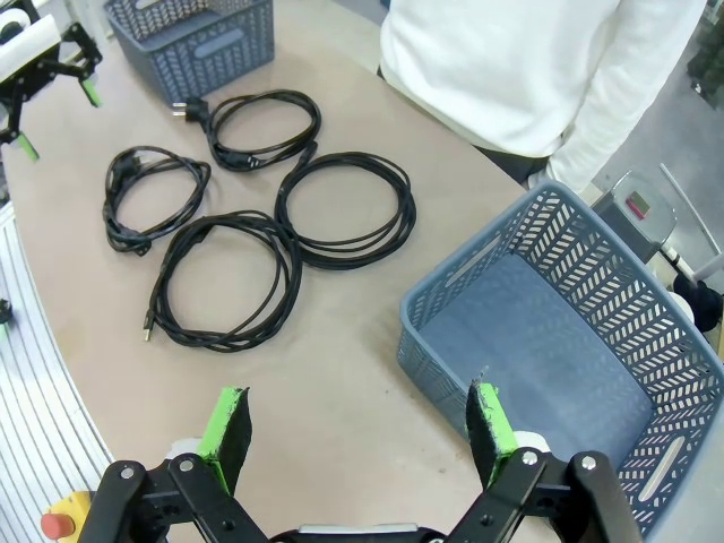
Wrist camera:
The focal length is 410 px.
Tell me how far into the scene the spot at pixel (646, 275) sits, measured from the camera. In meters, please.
0.328m
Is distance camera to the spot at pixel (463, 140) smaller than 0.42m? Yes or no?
no
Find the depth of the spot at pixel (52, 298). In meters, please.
0.420m
